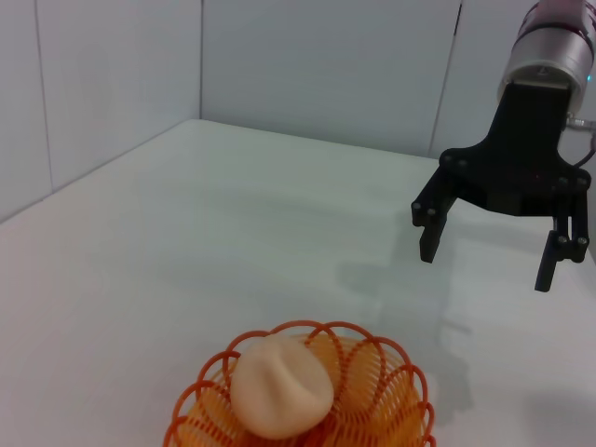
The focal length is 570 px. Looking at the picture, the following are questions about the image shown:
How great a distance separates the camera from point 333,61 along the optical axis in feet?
2.874

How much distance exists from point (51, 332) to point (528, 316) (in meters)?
0.400

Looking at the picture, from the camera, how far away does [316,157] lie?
0.835 meters

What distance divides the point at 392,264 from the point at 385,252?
24mm

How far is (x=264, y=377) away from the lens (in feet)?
1.052

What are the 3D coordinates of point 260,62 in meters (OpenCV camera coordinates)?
(-0.050, -0.259, 0.903)

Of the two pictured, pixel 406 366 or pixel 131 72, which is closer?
pixel 406 366

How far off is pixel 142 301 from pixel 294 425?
0.204 metres

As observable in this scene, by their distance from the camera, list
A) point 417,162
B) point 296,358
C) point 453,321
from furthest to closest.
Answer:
point 417,162
point 453,321
point 296,358

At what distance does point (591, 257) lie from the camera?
25.08 inches

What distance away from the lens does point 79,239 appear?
1.795 feet

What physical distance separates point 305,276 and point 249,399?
0.226m

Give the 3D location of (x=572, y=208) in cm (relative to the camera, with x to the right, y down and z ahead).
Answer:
(17.9, -1.1, 36.6)

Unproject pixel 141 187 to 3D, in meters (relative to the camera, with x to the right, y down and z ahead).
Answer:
(-0.177, -0.045, 0.670)

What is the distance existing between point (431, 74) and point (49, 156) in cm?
54.6

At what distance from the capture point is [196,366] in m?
0.406

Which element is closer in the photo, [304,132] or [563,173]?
[563,173]

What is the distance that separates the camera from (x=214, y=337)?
1.432 ft

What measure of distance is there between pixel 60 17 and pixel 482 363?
1.707 feet

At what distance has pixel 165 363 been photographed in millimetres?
404

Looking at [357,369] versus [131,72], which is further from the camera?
[131,72]

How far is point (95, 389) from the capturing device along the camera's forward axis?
0.376m

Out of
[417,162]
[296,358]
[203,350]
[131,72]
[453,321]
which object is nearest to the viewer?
[296,358]
